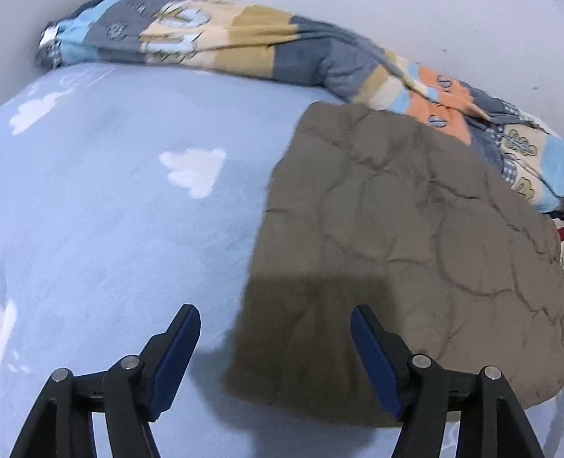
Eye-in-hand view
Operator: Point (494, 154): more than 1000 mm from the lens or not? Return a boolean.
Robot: False
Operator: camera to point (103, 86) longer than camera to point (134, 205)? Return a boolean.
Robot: True
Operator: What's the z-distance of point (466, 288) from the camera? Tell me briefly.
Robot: Roughly 165 mm.
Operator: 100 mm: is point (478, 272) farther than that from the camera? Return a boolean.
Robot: True
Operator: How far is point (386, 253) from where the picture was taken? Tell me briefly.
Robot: Estimated at 177 mm.
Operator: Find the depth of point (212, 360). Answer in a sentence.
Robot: I'd estimate 172 mm.
